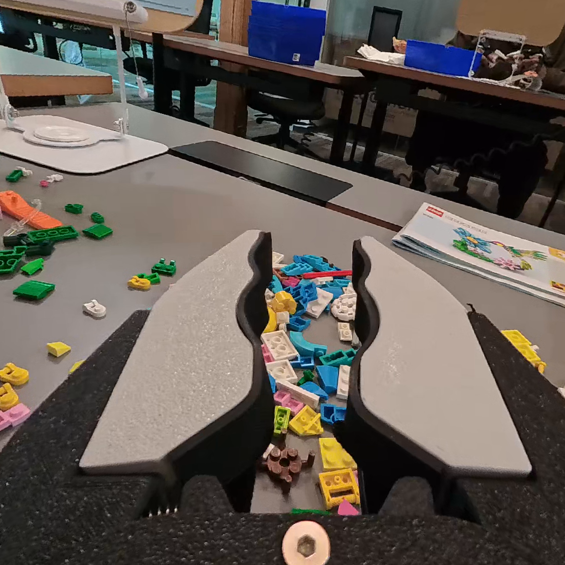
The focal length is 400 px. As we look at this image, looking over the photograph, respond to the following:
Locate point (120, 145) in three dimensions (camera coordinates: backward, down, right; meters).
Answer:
(-0.551, -0.188, -0.215)

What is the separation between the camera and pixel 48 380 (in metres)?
0.22

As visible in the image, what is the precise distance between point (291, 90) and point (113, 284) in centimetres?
170.9

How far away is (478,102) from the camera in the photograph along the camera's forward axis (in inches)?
57.98

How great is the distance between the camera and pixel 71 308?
0.874 feet

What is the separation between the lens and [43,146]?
1.666 feet

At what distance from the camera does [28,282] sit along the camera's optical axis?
0.907 ft

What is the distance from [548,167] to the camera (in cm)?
317.8

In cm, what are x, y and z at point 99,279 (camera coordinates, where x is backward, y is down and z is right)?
(-29.6, -0.4, -12.8)

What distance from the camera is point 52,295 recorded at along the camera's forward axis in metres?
0.27

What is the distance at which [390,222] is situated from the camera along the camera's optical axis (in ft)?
1.50

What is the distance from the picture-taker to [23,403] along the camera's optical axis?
0.668ft

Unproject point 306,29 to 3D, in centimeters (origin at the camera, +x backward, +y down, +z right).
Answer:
(-177.0, -114.9, 11.8)
